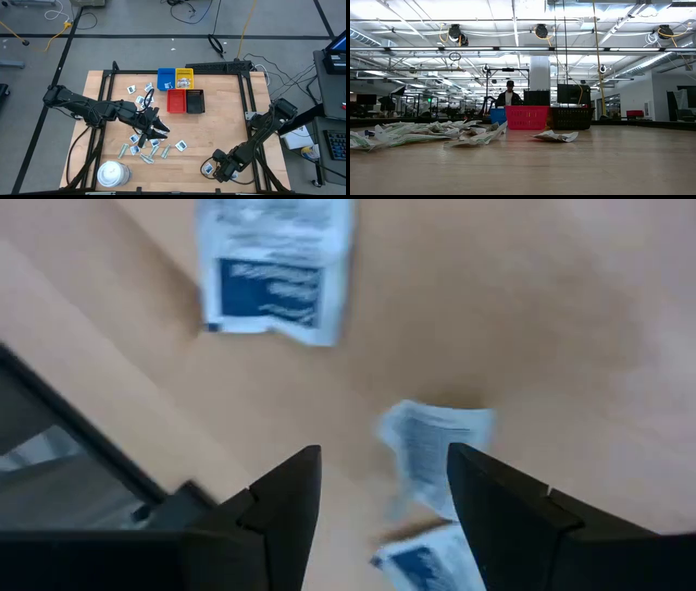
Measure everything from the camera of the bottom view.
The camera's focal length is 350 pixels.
In which direction and by how much should the end effector translate sideways to align with the small packet at x=435, y=449? A rough figure will do.
19 mm right.
Determine the axial distance between the fingertips and the small packet at x=435, y=449. A rough figure will do.
12 mm.
